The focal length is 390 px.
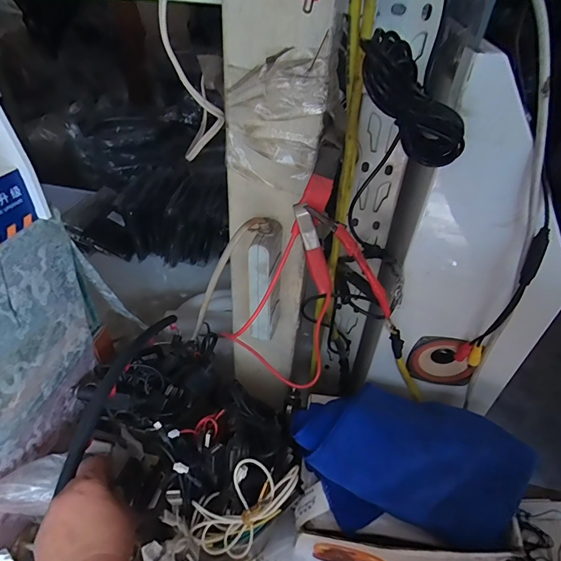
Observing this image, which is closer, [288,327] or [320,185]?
[320,185]

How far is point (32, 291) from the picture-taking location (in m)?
0.37

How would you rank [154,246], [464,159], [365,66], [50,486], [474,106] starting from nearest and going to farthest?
1. [365,66]
2. [474,106]
3. [464,159]
4. [50,486]
5. [154,246]

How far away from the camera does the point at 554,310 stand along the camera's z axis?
0.37 metres

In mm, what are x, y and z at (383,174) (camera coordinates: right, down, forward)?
(96, -99, 360)

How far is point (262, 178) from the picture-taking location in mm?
339

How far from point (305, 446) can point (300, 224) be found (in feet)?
0.68

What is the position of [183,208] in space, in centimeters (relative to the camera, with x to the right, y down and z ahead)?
(-19.8, -14.6, 78.8)

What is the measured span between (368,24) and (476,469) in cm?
39.2

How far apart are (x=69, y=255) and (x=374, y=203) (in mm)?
320

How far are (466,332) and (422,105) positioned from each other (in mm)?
248

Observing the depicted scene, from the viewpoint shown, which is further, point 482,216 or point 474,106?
point 482,216

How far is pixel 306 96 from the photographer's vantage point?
28.8 centimetres

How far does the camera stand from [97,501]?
306 millimetres

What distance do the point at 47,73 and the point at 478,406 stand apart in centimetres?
215.7

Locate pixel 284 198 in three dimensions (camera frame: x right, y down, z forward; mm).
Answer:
(4, -74, 347)

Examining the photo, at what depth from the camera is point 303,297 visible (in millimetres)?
423

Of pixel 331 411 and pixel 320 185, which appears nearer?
pixel 320 185

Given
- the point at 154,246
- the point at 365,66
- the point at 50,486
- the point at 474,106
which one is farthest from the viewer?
the point at 154,246

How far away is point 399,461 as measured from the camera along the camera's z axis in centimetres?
36.1

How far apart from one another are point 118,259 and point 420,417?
0.68 m

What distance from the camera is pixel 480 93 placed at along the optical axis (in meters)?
0.26

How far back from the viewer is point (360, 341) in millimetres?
512
